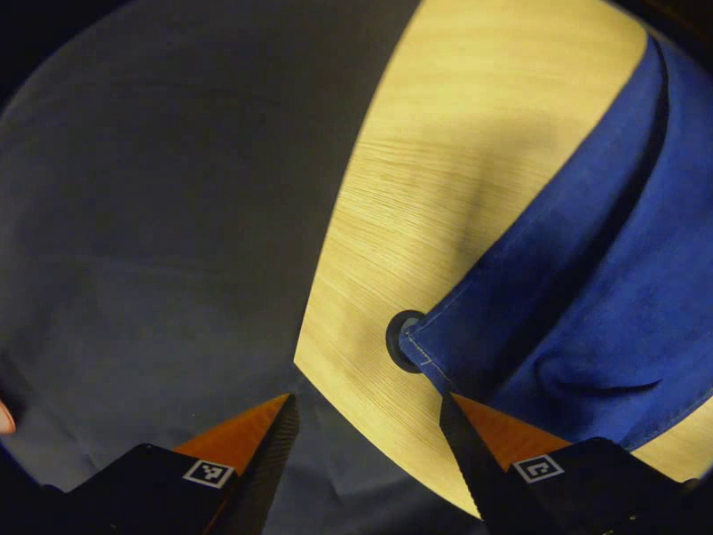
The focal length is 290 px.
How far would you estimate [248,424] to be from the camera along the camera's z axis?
0.105m

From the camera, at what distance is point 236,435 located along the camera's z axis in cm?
9.3

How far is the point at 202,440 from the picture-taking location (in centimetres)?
8.3

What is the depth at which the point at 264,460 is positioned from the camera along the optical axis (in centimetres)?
8.2
